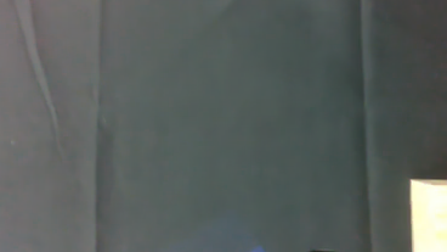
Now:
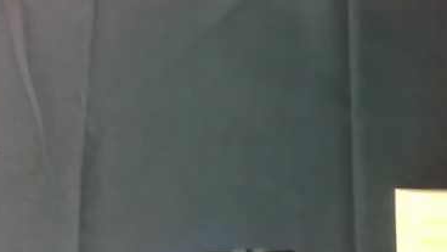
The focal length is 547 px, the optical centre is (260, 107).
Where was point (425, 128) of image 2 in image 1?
[442, 116]
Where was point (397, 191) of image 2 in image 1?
[413, 182]
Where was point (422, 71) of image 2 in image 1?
[439, 56]
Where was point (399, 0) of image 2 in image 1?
out of view
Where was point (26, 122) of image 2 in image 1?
[37, 114]
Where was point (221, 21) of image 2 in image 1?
[231, 8]
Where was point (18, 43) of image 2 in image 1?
[27, 34]
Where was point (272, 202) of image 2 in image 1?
[285, 193]
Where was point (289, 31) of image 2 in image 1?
[301, 17]
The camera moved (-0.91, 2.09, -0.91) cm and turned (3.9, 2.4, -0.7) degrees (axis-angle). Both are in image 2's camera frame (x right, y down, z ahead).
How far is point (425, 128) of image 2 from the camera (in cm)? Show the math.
Match in image 1: (442, 116)
Lens distortion: small
Corrected for the turn = (442, 116) rotated by (-3.9, -2.4, 0.7) degrees = (417, 155)
Parallax in y = 155 - 128 = 27 px
Pixels from centre = 155 - 107 = 48 px
Depth = (focal length * move down - pixels from centre * move ahead) / parallax = (547 * 2.09 - 48 * (-0.91)) / 27 = (1143.23 - (-43.68)) / 27 = 1186.91 / 27 = 44.0 cm
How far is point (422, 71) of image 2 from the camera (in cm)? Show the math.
Match in image 1: (439, 56)
Lens distortion: small
Corrected for the turn = (439, 56) rotated by (-3.9, -2.4, 0.7) degrees = (414, 96)
Parallax in y = 96 - 71 = 25 px
Pixels from centre = 96 - 107 = -11 px
Depth = (focal length * move down - pixels from centre * move ahead) / parallax = (547 * 2.09 - (-11) * (-0.91)) / 25 = (1143.23 - 10.01) / 25 = 1133.22 / 25 = 45.3 cm
